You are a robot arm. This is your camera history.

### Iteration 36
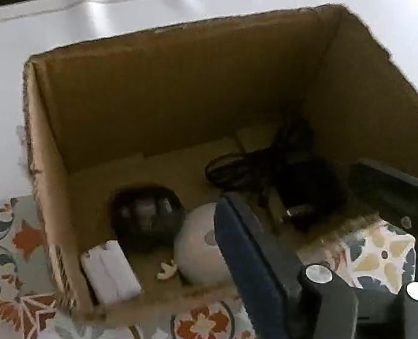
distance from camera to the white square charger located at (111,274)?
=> 23.8 cm

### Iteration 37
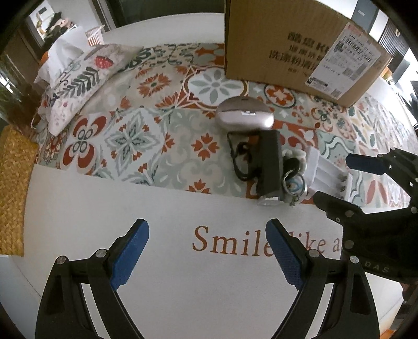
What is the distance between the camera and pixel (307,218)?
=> 14.4 cm
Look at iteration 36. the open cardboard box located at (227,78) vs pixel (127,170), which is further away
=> pixel (127,170)
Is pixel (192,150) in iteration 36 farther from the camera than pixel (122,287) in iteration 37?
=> yes

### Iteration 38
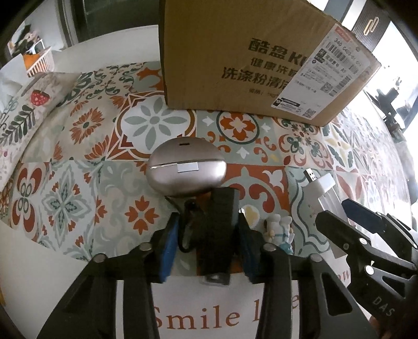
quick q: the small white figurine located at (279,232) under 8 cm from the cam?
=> no
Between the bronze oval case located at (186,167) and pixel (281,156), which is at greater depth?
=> pixel (281,156)
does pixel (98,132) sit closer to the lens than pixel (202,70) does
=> no
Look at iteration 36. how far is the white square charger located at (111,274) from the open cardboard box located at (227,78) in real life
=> 16.2 cm
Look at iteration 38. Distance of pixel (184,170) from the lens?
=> 11.3 cm
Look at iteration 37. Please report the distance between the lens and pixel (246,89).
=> 19.3 cm
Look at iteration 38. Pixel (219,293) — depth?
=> 10.8 cm
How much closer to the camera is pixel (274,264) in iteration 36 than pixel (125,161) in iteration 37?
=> 7.7 cm
